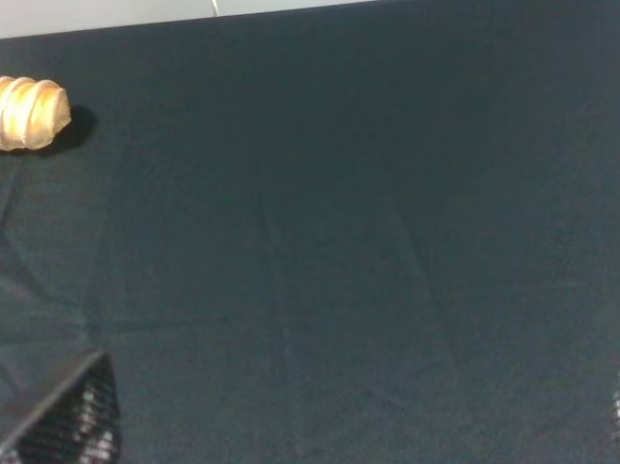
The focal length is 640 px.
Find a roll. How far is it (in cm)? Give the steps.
Position in the image: (29, 112)
Edge pixels: (33, 79), (33, 149)
Span in pixels = 149 − 79 = 70 px
Actual span ≈ 5.7 cm
Depth = focal length × actual span / span in pixels = 640 × 5.7 / 70 = 52.1 cm
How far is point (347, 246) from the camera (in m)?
0.440
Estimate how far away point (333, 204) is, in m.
0.469
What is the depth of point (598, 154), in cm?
48.5
